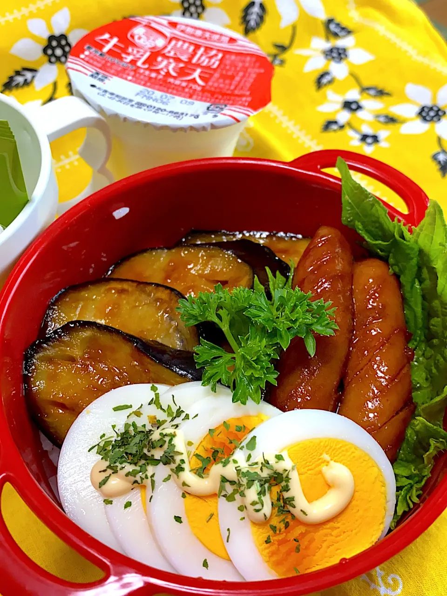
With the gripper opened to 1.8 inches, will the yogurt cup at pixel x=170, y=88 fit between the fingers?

Nope

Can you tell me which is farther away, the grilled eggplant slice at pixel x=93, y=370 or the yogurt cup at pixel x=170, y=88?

yogurt cup

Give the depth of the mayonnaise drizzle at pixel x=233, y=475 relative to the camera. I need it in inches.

7.9

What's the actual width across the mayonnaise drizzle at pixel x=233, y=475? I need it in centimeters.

1.8

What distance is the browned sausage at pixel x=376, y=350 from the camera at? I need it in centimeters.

23.1

